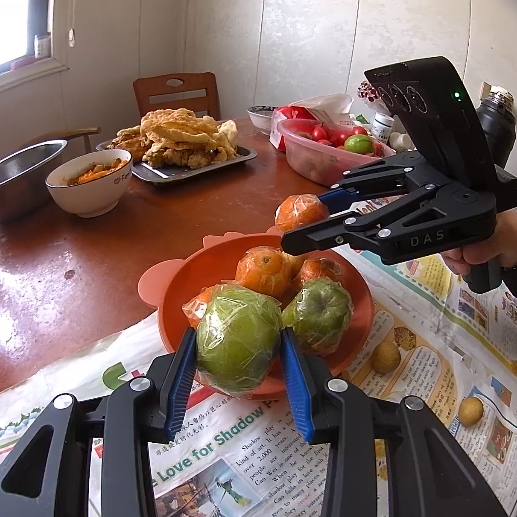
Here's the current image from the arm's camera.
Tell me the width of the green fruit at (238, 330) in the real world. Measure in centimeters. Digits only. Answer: 3.5
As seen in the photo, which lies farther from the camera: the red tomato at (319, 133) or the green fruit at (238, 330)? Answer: red tomato
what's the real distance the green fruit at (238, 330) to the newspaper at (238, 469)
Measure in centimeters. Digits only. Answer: 8.7
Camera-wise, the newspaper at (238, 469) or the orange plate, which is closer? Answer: newspaper
